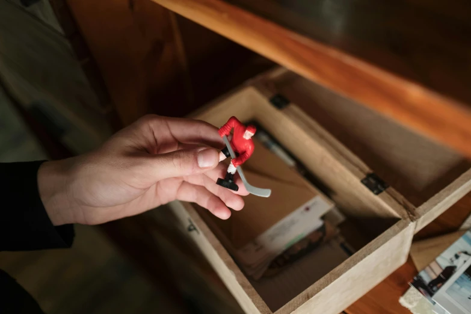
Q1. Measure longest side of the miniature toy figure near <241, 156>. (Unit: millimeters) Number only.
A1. 68

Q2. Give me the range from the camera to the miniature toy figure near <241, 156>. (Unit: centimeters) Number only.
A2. 49.1

